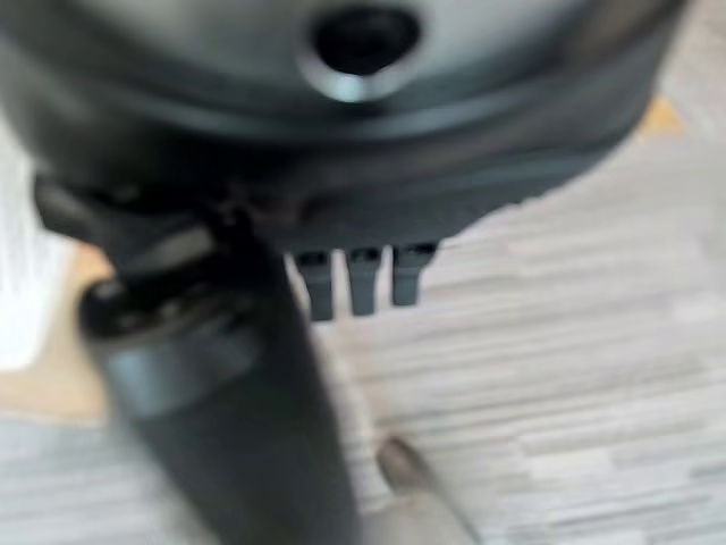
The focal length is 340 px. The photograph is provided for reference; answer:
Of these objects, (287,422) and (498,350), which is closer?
(287,422)

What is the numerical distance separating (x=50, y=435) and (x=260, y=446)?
74.6 cm

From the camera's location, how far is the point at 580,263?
0.561 m

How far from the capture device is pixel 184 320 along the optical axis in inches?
2.15

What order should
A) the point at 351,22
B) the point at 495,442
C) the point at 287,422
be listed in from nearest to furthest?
1. the point at 351,22
2. the point at 287,422
3. the point at 495,442

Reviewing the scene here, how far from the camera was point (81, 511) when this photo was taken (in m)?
0.529

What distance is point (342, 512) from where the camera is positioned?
8.1 cm

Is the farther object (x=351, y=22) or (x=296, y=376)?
(x=296, y=376)

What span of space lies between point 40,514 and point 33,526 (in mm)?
20

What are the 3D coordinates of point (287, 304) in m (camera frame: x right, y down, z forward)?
(-0.015, 0.004, 0.068)

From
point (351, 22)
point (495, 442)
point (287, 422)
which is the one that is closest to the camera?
point (351, 22)

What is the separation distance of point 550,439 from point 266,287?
57.9 centimetres

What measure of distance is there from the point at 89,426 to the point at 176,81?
72.7 centimetres

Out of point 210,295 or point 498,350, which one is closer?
point 210,295

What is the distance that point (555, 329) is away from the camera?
54.2cm

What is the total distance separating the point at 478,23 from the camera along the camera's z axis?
0.140 feet

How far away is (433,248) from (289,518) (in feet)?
0.270

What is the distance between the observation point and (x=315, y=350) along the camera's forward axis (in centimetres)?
7.6

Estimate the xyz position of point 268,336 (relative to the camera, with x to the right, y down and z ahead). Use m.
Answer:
(-0.017, 0.010, 0.062)

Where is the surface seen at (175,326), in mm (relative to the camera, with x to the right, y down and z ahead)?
(-29, 7, 54)

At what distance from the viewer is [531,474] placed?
0.497m

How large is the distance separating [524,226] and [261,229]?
610 mm

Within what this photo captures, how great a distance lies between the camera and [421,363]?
1.807ft
